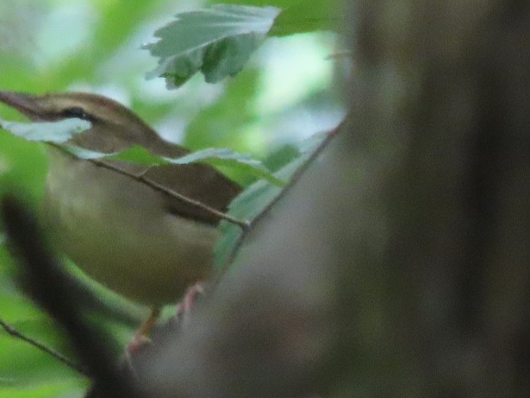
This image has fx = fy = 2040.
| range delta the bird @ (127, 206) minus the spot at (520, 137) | 11 in |
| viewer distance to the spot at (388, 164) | 11 in |
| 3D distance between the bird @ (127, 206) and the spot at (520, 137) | 12 in |
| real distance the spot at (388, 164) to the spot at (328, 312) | 1 in |
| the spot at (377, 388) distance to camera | 11 in |
